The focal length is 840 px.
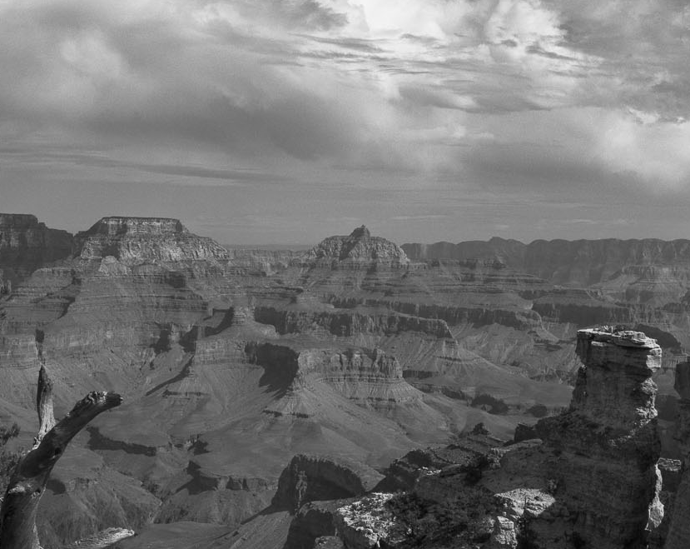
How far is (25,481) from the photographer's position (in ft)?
32.5

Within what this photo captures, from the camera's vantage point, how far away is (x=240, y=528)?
67664 mm

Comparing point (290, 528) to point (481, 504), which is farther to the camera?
point (290, 528)

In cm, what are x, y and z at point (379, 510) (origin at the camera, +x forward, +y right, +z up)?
(2789, 114, -788)

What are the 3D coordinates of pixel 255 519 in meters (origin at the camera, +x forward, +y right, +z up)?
(70.58, -7.73, -21.01)

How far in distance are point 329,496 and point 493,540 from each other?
53.8 m

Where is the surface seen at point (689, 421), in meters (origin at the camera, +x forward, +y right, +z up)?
(22.72, 8.93, -3.87)

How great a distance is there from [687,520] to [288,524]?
166 feet

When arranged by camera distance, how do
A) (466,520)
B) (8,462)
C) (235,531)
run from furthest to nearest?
(235,531)
(466,520)
(8,462)

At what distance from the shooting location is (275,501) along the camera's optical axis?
78144 millimetres

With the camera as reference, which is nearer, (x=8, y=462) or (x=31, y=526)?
(x=31, y=526)

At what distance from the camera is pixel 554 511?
25197 millimetres

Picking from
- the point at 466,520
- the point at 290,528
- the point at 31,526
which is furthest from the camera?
the point at 290,528

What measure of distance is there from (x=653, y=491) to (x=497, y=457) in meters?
5.47

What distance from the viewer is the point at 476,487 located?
2720 cm

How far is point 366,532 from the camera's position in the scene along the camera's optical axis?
26.2 metres

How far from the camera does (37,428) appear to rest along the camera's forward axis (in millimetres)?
11587

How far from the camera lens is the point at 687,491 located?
71.7 ft

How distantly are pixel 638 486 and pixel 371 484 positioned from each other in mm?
53020

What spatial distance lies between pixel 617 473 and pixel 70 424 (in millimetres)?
19491

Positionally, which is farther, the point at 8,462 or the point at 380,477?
the point at 380,477

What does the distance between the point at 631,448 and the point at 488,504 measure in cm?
440

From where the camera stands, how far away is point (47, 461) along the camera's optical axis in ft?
32.1
